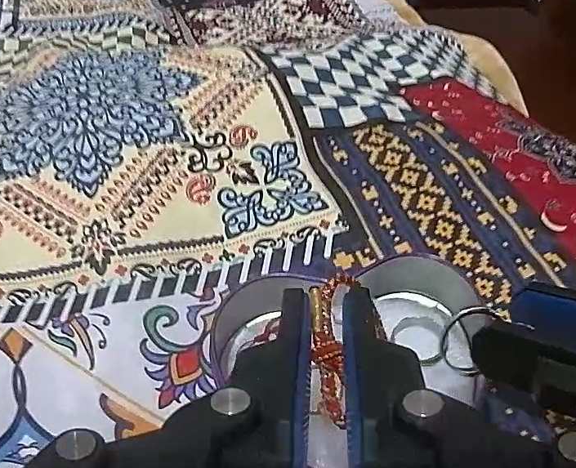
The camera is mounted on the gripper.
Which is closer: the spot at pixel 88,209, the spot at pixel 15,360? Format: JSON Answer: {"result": "spot at pixel 15,360"}
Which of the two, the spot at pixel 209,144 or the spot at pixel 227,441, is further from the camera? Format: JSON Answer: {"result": "spot at pixel 209,144"}
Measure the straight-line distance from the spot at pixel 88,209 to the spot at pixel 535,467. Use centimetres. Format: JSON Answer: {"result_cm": 21.3}
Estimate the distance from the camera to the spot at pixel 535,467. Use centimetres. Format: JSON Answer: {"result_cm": 6.5}
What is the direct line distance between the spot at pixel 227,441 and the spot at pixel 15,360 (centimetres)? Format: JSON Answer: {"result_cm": 14.2}
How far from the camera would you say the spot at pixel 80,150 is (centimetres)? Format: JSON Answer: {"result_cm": 24.5}
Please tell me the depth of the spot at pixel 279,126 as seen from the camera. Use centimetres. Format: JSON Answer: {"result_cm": 27.4}
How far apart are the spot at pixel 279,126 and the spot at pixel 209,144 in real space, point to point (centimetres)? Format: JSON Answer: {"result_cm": 4.2}
